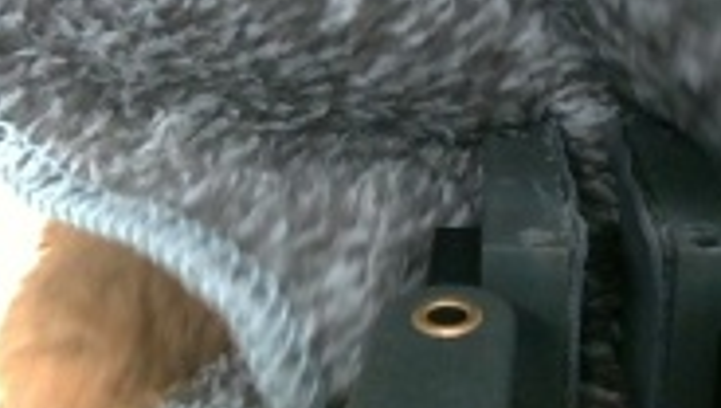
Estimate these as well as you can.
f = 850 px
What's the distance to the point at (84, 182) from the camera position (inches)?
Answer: 4.4 inches.
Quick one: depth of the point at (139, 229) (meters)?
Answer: 0.107 meters.
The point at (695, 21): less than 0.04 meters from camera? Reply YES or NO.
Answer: NO.
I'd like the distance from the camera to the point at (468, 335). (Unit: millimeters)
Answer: 73 millimeters.
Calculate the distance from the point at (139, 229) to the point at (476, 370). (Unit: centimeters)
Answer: 5.3 centimeters.
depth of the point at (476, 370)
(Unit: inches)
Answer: 2.7 inches.
